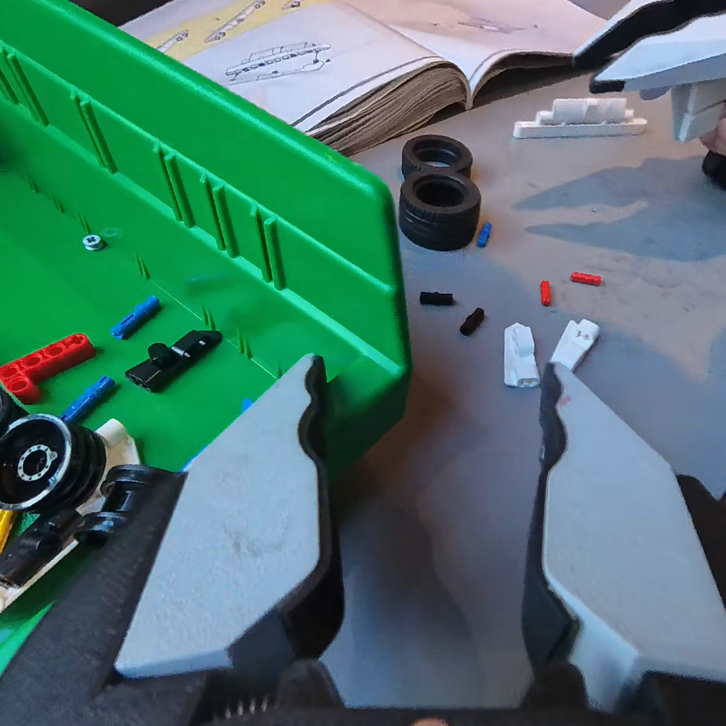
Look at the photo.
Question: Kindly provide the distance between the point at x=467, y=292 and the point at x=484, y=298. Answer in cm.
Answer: 0.9 centimetres

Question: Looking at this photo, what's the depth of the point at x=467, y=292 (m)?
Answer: 0.247 metres

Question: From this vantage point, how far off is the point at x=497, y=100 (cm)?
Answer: 38.2 centimetres

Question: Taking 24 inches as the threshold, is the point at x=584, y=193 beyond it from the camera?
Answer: nope

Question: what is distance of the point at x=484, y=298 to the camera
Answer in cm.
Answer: 24.4 centimetres

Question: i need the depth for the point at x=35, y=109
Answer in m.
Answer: 0.232 metres

